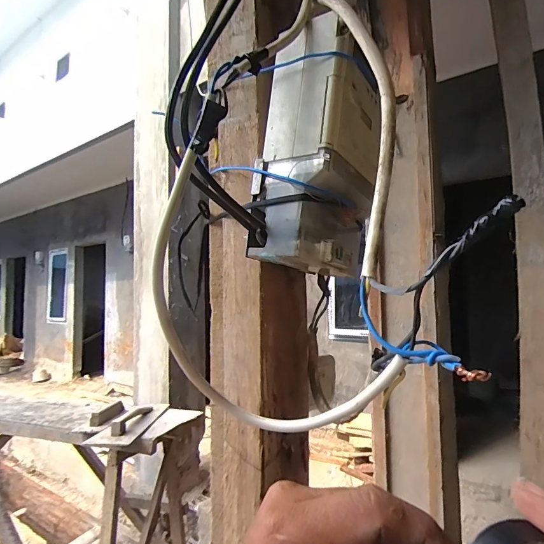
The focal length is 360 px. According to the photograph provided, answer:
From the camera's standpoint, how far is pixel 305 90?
1.076 ft

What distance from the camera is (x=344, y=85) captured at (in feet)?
1.03

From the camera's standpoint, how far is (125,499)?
67.13 inches

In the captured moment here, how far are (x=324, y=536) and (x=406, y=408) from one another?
150.6 cm

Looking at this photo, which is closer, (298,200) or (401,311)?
(298,200)

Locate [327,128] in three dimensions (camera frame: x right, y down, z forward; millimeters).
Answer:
(48, -123, 305)

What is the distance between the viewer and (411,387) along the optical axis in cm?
147.4

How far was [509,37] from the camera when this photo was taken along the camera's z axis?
1.45 metres

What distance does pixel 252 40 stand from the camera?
36.8 centimetres

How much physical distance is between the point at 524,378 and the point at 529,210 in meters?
0.67

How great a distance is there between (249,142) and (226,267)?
0.13m

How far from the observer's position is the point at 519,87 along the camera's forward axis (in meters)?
1.45

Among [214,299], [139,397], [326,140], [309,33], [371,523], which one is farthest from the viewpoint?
[139,397]

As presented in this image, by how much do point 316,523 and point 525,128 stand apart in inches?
69.79

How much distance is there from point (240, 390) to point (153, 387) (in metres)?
2.45

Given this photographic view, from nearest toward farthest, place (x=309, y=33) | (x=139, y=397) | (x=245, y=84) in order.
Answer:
(x=309, y=33), (x=245, y=84), (x=139, y=397)

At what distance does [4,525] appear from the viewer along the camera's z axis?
4.444ft

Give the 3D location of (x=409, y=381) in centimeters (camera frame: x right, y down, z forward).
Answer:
(56.7, 45.1, 147.1)

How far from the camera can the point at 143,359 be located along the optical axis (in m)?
2.63

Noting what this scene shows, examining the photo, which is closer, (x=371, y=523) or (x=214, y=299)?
(x=371, y=523)

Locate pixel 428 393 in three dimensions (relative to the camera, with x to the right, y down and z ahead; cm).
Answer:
(61.8, 47.9, 140.7)

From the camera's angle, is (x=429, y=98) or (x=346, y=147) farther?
(x=429, y=98)

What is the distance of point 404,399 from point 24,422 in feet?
5.02
